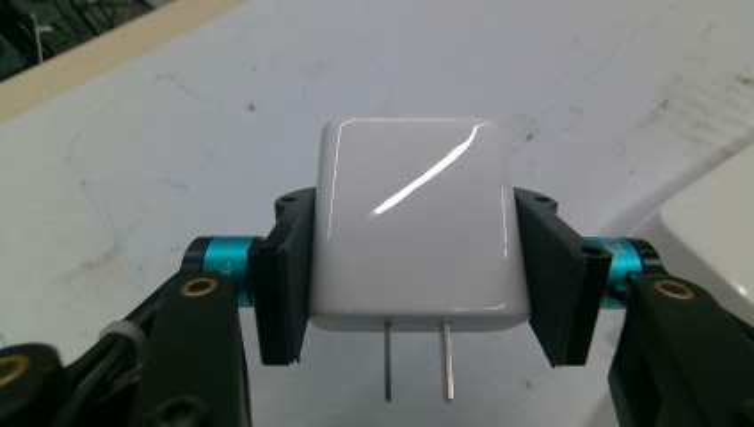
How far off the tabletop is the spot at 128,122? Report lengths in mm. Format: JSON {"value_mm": 0}
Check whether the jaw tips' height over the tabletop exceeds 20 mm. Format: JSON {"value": true}
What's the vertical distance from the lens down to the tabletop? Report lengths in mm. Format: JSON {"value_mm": 154}
